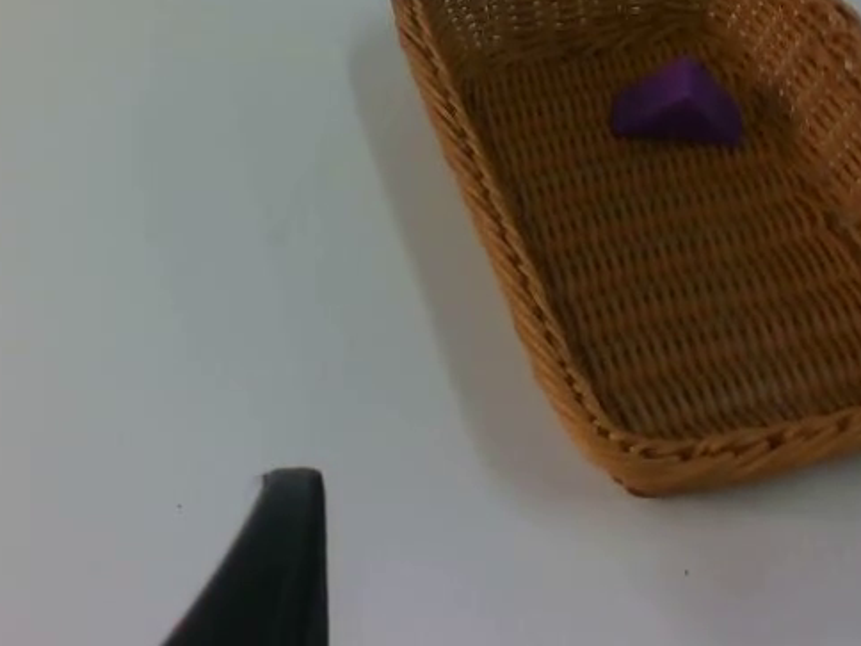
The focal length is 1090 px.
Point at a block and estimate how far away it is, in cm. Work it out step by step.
Position in the image: (676, 104)
Edges: (674, 140), (681, 57)
Size in the image = sqrt((681 - 674)**2 + (140 - 57)**2) = 83 px
Actual size ~ 4.0 cm
Depth = focal length * actual size / size in the image = 1090 * 4.0 / 83 = 52.5 cm
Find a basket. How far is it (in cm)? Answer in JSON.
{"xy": [484, 201], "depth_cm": 44.9}
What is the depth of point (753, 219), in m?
0.501
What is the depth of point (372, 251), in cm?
51.2
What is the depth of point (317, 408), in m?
0.459
